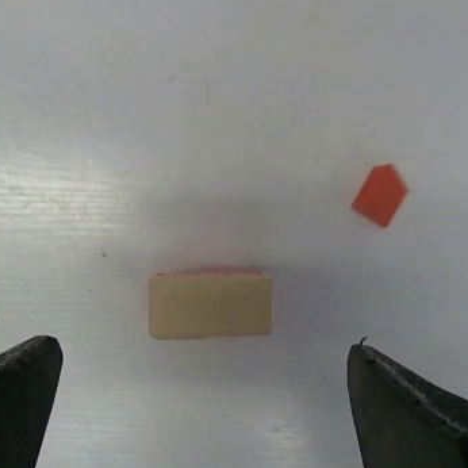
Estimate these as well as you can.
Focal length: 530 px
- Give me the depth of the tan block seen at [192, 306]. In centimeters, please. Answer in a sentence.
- The camera sees the tan block seen at [192, 306] at a depth of 25.4 centimetres.
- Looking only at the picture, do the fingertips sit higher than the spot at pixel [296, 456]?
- Yes.
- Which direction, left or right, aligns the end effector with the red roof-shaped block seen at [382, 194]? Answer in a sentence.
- Measured against the claw, the red roof-shaped block seen at [382, 194] lies right.
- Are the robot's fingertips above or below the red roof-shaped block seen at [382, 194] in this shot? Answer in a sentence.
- The robot's fingertips appear below the red roof-shaped block seen at [382, 194] in the shot.
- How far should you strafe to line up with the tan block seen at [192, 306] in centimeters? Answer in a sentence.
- The lateral move that lines the hand up with the tan block seen at [192, 306] is 0.9 centimetres to the left.
